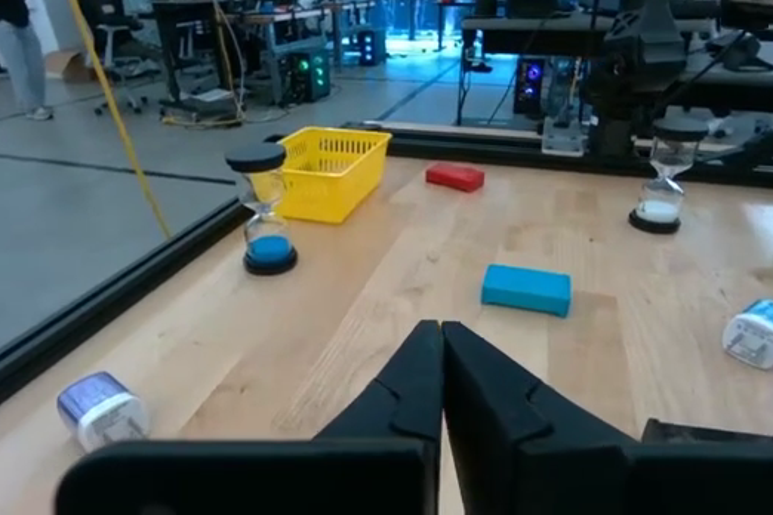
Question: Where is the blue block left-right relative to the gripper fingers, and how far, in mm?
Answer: 83 mm right or so.

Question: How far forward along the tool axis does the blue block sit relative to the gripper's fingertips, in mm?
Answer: The blue block: 221 mm.

